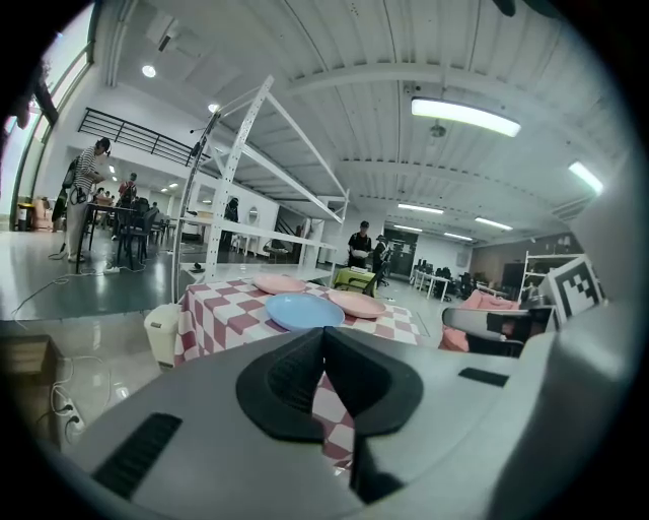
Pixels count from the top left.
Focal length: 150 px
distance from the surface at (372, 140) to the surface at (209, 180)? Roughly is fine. 626 cm
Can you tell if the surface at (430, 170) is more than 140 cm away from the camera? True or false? True
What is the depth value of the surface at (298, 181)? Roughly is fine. 205 cm
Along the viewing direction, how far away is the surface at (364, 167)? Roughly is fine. 283 cm
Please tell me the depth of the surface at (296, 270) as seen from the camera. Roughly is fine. 195 cm
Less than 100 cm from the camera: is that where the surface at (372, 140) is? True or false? False
